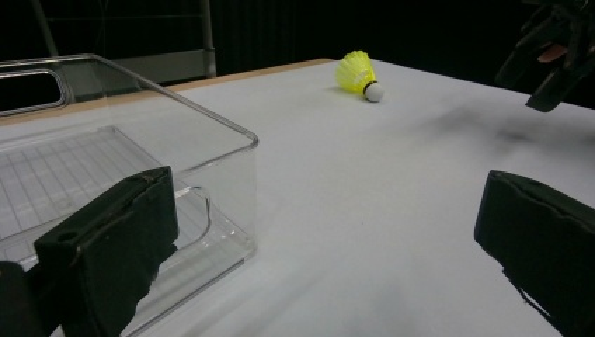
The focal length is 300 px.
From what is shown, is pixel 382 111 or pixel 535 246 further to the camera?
pixel 382 111

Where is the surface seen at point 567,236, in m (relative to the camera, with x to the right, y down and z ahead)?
(0.057, 0.014, 0.063)

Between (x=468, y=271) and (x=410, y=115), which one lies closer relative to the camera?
(x=468, y=271)

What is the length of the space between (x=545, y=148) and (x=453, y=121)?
0.338ft

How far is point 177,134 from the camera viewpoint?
22.5 centimetres

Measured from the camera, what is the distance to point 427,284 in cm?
17.9

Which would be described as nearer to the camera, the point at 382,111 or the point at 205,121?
the point at 205,121

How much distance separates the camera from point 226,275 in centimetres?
17.5

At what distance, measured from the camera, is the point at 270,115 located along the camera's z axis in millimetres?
382

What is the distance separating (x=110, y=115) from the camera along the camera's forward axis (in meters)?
0.330

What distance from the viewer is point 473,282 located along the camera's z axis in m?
0.182

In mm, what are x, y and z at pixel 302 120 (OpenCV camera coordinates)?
(8, -59, 376)

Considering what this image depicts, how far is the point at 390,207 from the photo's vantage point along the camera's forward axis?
0.785 ft

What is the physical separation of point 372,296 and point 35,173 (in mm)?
277

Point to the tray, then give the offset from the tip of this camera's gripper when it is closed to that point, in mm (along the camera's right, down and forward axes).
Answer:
(211,117), offset (-61, -37, 68)

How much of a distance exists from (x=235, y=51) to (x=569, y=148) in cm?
144.7

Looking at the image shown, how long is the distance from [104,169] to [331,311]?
221 millimetres

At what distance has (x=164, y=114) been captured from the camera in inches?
9.04
